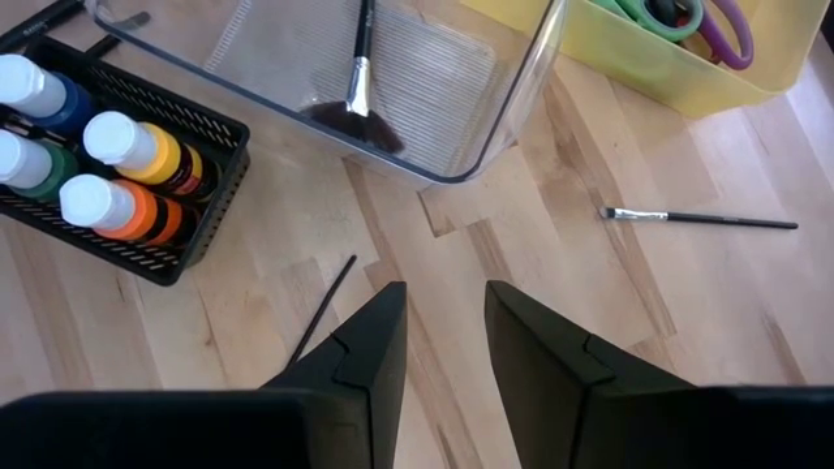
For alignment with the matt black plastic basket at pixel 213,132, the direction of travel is left.
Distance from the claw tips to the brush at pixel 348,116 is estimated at 25.1 cm.
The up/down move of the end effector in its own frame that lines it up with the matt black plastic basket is 1.8 cm up.
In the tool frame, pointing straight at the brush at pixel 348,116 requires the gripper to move up.
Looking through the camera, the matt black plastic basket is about 29.1 cm away.
